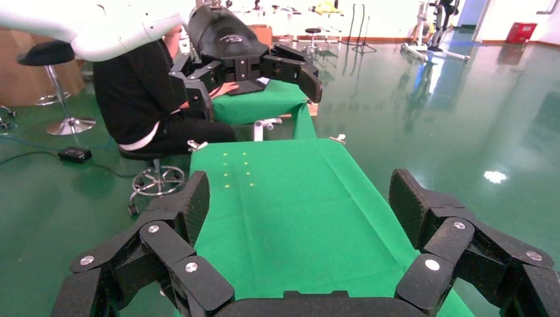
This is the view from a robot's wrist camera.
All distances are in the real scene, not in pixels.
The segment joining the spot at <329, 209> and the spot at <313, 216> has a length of 5 cm.
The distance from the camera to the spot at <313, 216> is 72 cm.
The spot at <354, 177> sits 85 cm from the camera.
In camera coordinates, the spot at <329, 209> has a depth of 74 cm.
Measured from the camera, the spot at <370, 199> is 77 cm away.
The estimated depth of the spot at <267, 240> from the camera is 66 cm.
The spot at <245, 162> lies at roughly 92 cm from the camera.
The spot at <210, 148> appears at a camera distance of 98 cm.
